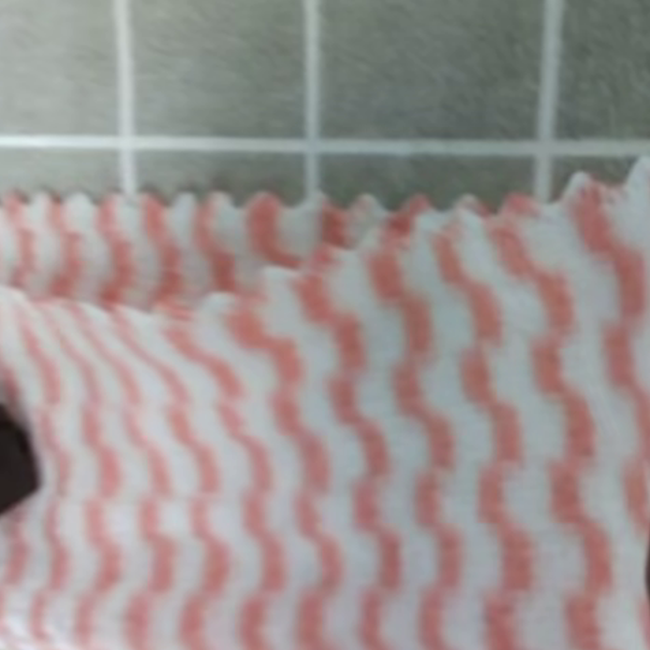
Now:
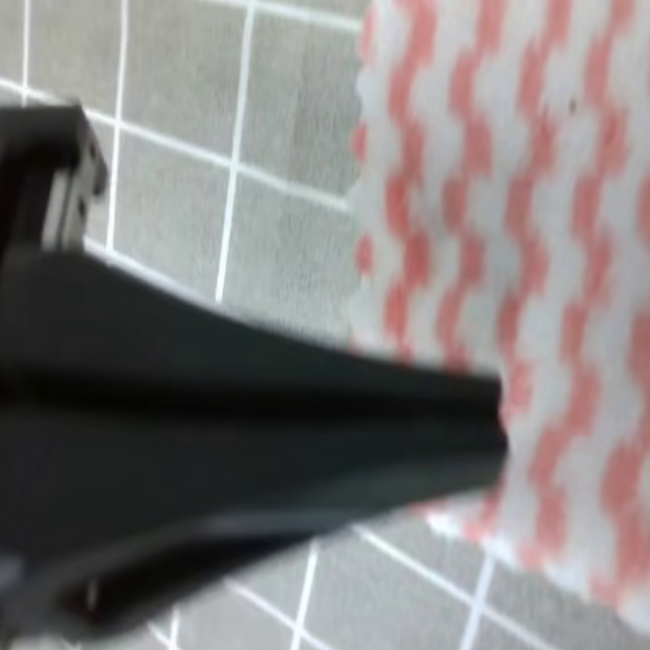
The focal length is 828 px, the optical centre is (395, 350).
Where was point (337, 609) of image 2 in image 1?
out of view
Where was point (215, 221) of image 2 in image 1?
out of view
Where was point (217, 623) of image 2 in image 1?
out of view
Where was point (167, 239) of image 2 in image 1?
out of view
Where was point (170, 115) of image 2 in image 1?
out of view
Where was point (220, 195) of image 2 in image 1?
out of view
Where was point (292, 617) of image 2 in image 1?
out of view
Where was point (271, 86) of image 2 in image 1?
out of view
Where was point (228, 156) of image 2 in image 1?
out of view
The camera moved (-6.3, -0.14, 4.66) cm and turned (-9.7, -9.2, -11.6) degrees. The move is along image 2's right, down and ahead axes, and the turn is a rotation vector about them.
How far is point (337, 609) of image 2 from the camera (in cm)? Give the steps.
Match in image 1: out of view, so can't triangulate
Estimated depth ≈ 21.6 cm
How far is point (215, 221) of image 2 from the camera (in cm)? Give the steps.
Match in image 1: out of view, so can't triangulate
Estimated depth ≈ 21.9 cm
